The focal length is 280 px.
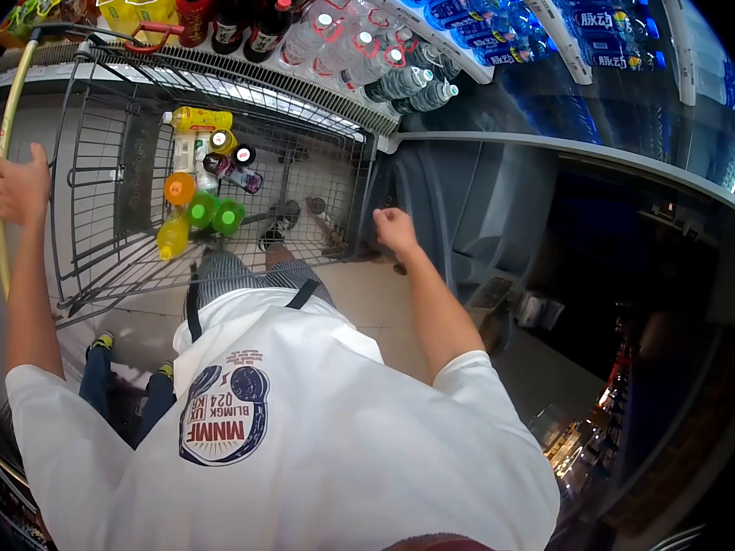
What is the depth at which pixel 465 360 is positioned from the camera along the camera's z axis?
0.371 meters

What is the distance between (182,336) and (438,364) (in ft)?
1.410

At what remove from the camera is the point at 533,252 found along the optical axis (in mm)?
852

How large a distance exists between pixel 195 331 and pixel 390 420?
0.352 metres

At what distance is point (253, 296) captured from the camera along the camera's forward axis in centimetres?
46.1

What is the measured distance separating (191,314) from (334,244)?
3.067ft

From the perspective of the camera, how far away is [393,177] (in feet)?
3.189

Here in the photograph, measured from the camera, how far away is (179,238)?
1.887 feet

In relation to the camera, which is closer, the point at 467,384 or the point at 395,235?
the point at 467,384

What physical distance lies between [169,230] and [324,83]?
0.631 meters

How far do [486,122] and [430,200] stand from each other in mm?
310

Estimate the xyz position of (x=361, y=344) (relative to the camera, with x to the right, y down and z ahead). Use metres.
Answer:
(-0.008, 0.108, 0.430)

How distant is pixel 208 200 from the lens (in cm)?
60.5

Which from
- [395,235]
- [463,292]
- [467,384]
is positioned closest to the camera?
[467,384]

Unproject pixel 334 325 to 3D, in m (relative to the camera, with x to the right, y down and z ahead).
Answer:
(-0.050, 0.077, 0.425)

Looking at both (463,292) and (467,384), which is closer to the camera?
(467,384)

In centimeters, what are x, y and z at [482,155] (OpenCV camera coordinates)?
(34.5, -35.3, 73.1)

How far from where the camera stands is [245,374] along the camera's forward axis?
233 millimetres

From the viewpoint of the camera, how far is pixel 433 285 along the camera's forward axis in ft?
1.518

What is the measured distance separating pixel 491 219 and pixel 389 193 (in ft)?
1.317

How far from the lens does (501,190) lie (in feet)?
2.253

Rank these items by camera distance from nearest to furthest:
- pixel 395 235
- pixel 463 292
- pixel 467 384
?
pixel 467 384 → pixel 395 235 → pixel 463 292

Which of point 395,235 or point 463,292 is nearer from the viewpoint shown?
point 395,235
